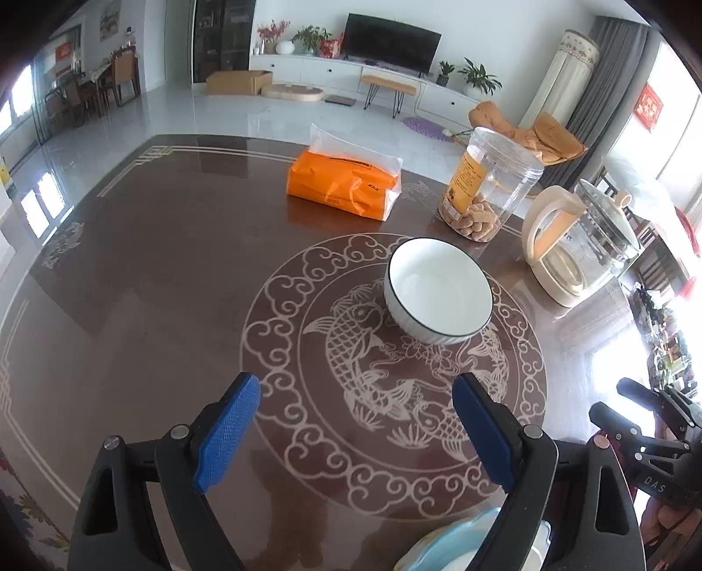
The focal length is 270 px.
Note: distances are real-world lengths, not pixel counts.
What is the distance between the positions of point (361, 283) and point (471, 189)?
199mm

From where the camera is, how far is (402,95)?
1891mm

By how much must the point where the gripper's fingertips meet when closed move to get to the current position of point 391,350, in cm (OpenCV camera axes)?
(3.6, 1.2, 13.0)

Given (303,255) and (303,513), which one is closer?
(303,513)

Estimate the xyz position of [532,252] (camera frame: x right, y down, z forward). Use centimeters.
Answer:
(28.3, -7.9, 35.8)

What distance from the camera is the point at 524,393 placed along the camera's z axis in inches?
10.27

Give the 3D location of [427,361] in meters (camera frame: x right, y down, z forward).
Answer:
(0.073, 0.060, 0.262)

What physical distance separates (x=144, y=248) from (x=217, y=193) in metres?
0.134

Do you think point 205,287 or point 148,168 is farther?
point 148,168

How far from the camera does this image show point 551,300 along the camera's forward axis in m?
0.359

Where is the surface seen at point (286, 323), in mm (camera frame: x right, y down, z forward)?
(-66, 20, 254)

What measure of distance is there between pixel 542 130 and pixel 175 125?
2.949 m

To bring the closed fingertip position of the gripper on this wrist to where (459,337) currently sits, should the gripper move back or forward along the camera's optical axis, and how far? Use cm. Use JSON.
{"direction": "forward", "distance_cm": 8.4}

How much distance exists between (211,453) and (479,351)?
0.932 feet

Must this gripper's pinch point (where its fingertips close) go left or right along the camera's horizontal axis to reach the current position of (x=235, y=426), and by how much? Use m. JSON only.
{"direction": "left", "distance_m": 0.043}

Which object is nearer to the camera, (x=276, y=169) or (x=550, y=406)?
(x=550, y=406)

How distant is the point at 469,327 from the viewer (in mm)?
237

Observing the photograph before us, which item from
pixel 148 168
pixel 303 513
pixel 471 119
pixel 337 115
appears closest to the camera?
pixel 303 513

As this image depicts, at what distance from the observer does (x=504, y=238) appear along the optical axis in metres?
0.410

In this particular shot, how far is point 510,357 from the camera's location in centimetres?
28.4

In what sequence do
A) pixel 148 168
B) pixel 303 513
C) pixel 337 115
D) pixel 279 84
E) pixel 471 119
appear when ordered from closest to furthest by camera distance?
1. pixel 303 513
2. pixel 148 168
3. pixel 471 119
4. pixel 337 115
5. pixel 279 84

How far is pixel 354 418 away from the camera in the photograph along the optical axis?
0.720ft

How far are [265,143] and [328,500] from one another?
0.546m

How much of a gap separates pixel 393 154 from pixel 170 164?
58.59 inches

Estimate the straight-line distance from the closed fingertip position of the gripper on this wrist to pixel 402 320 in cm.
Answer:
10.6

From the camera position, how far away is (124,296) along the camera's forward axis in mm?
225

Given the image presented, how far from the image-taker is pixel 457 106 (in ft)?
6.181
